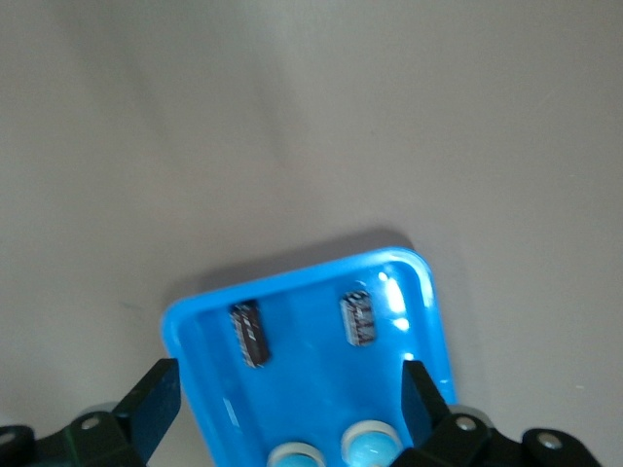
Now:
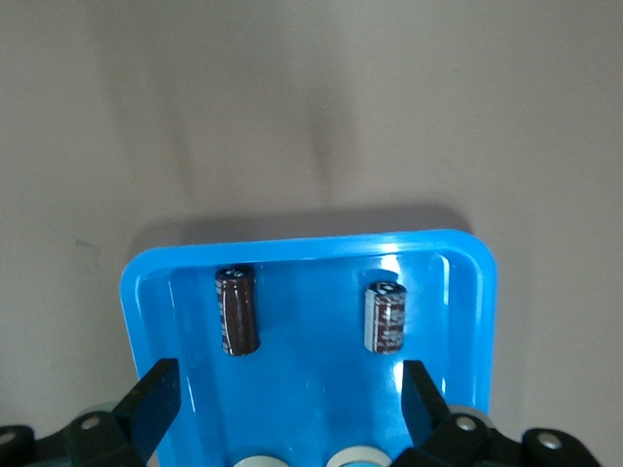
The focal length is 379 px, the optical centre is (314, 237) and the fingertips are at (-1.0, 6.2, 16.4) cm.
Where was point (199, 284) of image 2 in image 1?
[218, 320]
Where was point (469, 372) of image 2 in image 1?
[430, 350]
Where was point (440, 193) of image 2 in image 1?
[382, 219]
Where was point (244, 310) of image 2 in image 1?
[255, 332]
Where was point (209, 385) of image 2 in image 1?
[240, 393]
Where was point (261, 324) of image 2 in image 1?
[270, 340]
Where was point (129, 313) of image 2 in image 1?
[172, 351]
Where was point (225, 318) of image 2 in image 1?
[242, 341]
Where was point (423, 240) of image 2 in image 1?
[376, 257]
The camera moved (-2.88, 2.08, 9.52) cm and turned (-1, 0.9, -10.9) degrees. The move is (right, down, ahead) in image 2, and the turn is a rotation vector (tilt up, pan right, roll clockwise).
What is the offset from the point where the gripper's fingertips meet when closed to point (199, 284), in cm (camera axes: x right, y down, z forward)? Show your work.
In image 1: (218, 320)
Lens distortion: small
Without the rotation = (218, 320) rotated by (1, -0.9, 10.9) degrees = (199, 293)
Disparity in y = 293 − 284 = 9 px, too small to triangulate
Depth ≈ 29.3 cm
Right of the camera = (x − centre x) × depth ÷ focal length = (199 − 314) × 29.3 ÷ 379 = -8.9 cm
Down from the camera = (y − centre y) × depth ÷ focal length = (284 − 237) × 29.3 ÷ 379 = 3.6 cm
From the fingertips = (right, down, depth) − fingertips = (-8.9, 3.6, 29.3) − (-1.0, 6.2, 16.4) = (-7.9, -2.6, 12.9) cm
If I closed now, would that point be between the fingertips? no
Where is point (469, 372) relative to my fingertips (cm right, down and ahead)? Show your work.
In image 1: (430, 350)
Lens distortion: small
Without the rotation = (430, 350) rotated by (1, -0.9, 10.9) degrees = (400, 362)
Disparity in x = 400 − 469 = -69 px
Pixels from centre = 400 − 314 = 86 px
Depth = (focal length × move right − pixels from centre × move ahead) ÷ disparity = (379 × (-2.88) − 86 × 9.52) ÷ (-69) = (-1091.52 − 818.72) ÷ (-69) = -1910.24 ÷ (-69) = 27.7 cm
Right of the camera = (x − centre x) × depth ÷ focal length = (469 − 314) × 27.7 ÷ 379 = 11.3 cm
Down from the camera = (y − centre y) × depth ÷ focal length = (372 − 237) × 27.7 ÷ 379 = 9.9 cm
From the fingertips = (right, down, depth) − fingertips = (11.3, 9.9, 27.7) − (-1.0, 6.2, 16.4) = (12.3, 3.7, 11.3) cm
If I closed now, would that point be between the fingertips? no
